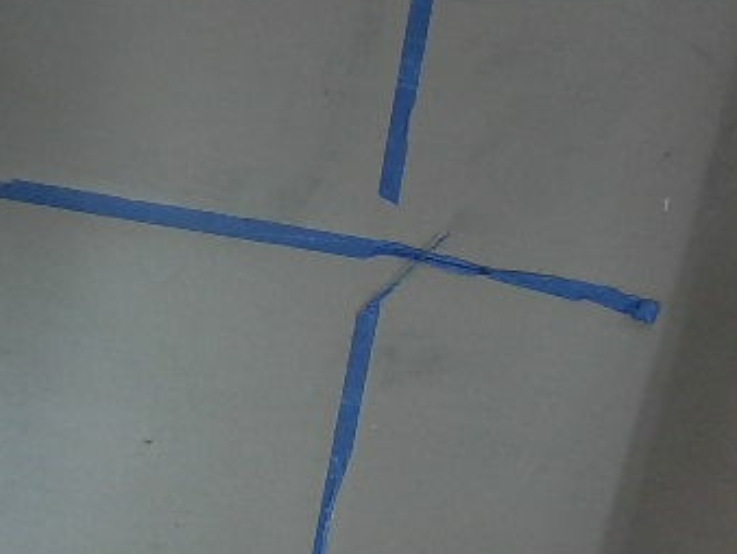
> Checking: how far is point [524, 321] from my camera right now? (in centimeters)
The image puts point [524, 321] at a depth of 48.2 centimetres.
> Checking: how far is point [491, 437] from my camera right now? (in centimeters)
The image puts point [491, 437] at a depth of 48.7 centimetres.
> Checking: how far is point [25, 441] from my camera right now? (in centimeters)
The image puts point [25, 441] at a depth of 47.3 centimetres.
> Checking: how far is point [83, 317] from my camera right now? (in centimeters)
The image puts point [83, 317] at a depth of 46.8 centimetres.
